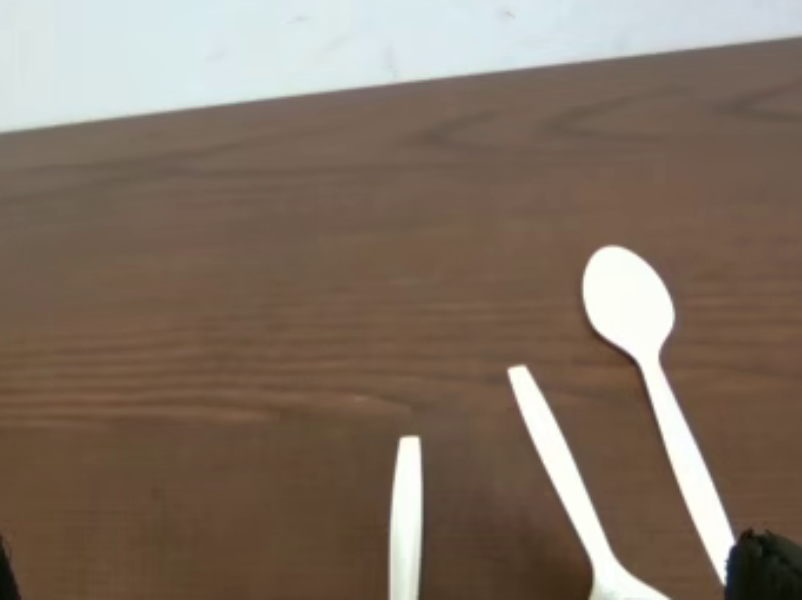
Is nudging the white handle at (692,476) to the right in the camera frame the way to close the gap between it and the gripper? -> no
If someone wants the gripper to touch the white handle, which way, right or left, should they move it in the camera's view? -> right
